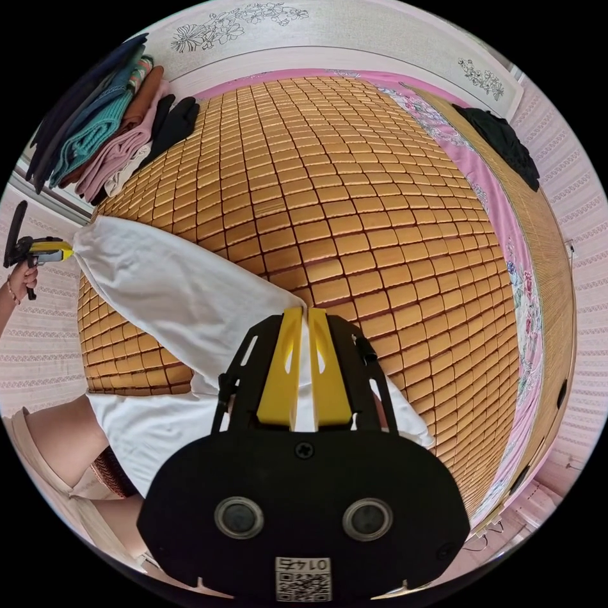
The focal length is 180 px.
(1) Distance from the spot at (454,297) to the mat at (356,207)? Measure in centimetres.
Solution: 19.4 centimetres
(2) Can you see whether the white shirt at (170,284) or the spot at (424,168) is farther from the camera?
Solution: The spot at (424,168)
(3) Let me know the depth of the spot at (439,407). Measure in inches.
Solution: 7.7 inches
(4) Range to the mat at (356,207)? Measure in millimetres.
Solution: 221 millimetres
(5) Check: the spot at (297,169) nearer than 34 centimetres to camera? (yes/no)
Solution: Yes
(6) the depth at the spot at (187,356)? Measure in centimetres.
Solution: 19.0 centimetres
